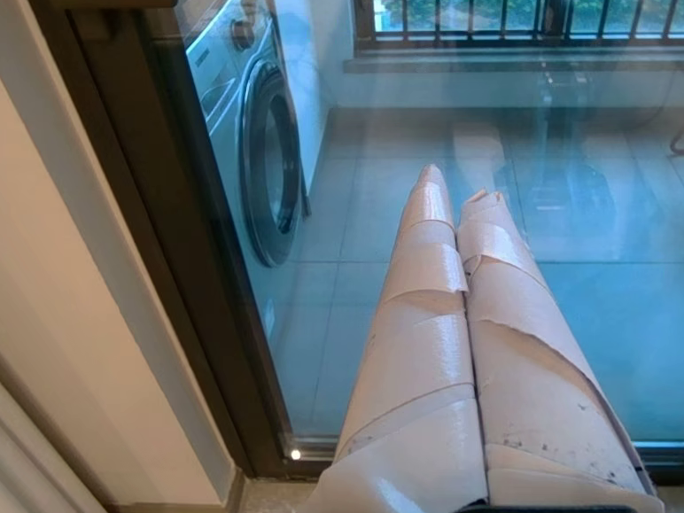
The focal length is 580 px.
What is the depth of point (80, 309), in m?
0.74
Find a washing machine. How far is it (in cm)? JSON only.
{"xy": [232, 51], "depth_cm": 65.8}
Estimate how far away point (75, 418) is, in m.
0.91
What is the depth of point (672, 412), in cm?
113.4
